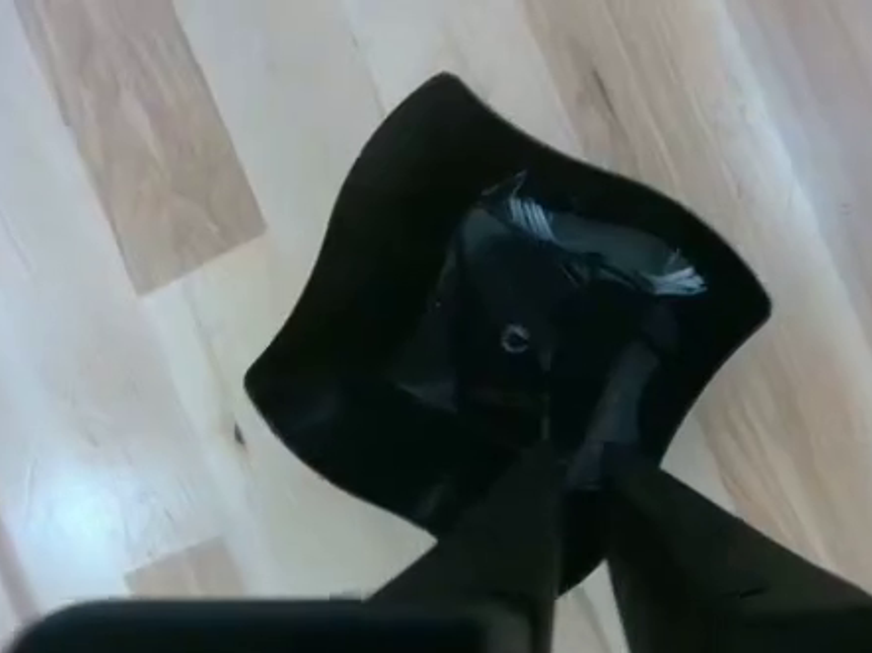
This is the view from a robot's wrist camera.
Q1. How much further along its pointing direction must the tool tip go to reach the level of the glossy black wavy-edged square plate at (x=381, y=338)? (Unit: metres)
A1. 0.07 metres

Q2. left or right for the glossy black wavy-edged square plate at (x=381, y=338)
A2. left

